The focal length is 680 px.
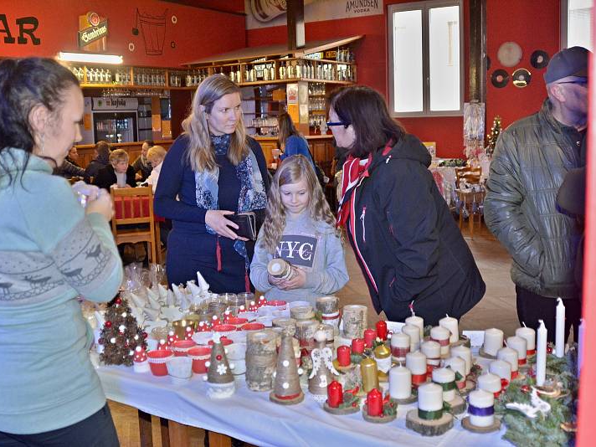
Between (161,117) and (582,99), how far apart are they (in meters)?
11.2

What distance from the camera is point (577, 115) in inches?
97.4

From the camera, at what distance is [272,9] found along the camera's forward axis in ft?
46.7

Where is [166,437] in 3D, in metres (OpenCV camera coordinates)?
(-0.49, 0.80, 2.53)

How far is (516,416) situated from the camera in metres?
1.57

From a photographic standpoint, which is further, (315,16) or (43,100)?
(315,16)

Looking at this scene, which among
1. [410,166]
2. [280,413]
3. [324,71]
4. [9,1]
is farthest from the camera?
[324,71]

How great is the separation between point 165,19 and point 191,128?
1062 cm

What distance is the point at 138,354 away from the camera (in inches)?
85.2

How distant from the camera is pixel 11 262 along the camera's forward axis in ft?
4.30

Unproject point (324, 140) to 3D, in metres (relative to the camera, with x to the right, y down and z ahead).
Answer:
(0.46, -1.47, 12.03)

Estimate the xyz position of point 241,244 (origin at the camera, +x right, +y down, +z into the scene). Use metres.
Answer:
(-0.25, 0.10, 3.03)

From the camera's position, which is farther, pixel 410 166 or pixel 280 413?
pixel 410 166

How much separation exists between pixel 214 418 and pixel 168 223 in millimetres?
5799

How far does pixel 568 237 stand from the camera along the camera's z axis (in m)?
2.56

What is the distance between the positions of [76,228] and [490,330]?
1.32m

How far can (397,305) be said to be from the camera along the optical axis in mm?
2419

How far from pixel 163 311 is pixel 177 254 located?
500mm

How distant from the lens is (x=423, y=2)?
12301mm

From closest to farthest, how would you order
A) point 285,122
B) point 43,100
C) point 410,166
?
point 43,100
point 410,166
point 285,122

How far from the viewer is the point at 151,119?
12966mm

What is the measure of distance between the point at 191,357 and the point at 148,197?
5111 millimetres

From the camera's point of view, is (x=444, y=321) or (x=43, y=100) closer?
(x=43, y=100)
